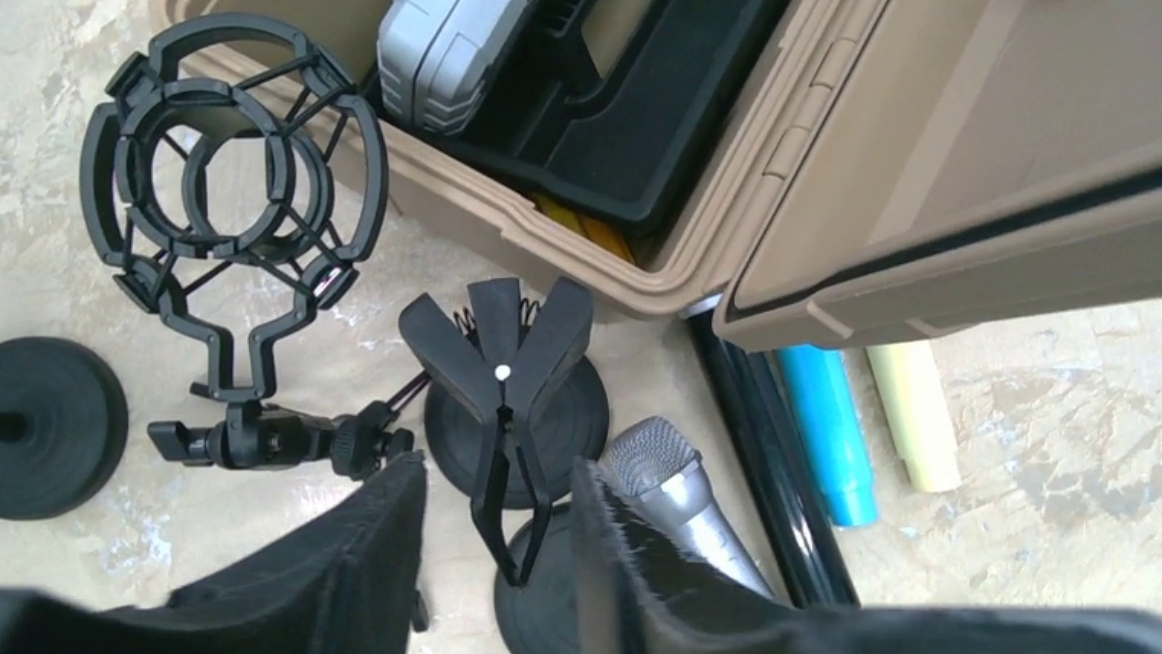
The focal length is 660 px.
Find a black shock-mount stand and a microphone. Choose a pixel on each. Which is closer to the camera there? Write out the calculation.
Black shock-mount stand: pixel (269, 437), depth ≈ 21.1 cm
Microphone: pixel (651, 462), depth ≈ 35.5 cm
Comparison: 21.1 < 35.5
Closer: black shock-mount stand
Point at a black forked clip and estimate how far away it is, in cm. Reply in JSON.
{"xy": [503, 376], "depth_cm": 16.4}
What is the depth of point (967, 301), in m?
0.13
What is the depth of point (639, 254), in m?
0.29
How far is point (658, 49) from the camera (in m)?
0.36
